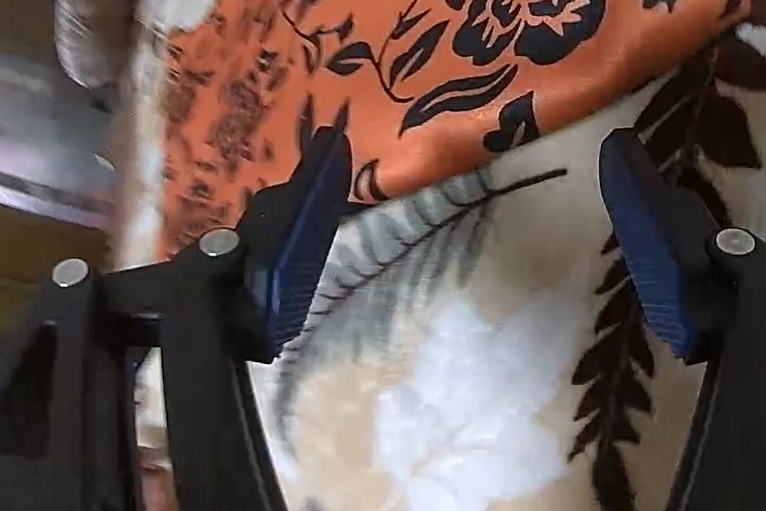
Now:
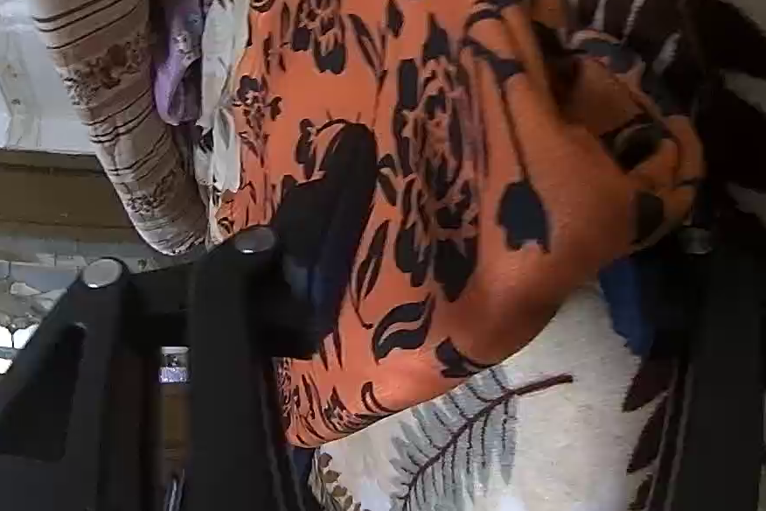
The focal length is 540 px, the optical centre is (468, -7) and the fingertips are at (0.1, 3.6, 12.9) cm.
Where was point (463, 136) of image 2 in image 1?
out of view
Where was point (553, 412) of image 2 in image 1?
[536, 204]
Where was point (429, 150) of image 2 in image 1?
out of view
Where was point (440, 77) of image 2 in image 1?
out of view
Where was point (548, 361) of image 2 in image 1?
[552, 154]
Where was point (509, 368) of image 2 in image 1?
[509, 162]
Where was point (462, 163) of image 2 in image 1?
out of view
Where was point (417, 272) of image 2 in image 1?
[484, 55]
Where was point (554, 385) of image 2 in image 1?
[545, 180]
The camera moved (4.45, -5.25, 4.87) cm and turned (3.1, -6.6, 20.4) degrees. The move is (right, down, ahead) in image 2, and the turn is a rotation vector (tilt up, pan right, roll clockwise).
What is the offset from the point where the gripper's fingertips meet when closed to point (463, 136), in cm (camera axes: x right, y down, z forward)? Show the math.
In image 1: out of view, so can't triangulate
Depth ≈ 11.3 cm
Right of the camera = (x − centre x) × depth ÷ focal length = (463 − 468) × 11.3 ÷ 540 = -0.1 cm
Down from the camera = (y − centre y) × depth ÷ focal length = (136 − (-7)) × 11.3 ÷ 540 = 3.0 cm
From the fingertips = (right, down, depth) − fingertips = (-0.1, 3.0, 11.3) − (0.1, 3.6, 12.9) = (-0.2, -0.6, -1.6) cm
If I closed now, would that point be between the fingertips? yes
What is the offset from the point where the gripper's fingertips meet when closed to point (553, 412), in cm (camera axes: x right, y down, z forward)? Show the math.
In image 1: (536, 204)
Lens distortion: too large to triangulate
Depth ≈ 11.6 cm
Right of the camera ≈ 2.4 cm
Down from the camera ≈ 11.7 cm
From the fingertips = (right, down, depth) − fingertips = (2.4, 11.7, 11.6) − (0.1, 3.6, 12.9) = (2.3, 8.1, -1.3) cm
If I closed now, would that point be between the fingertips? no
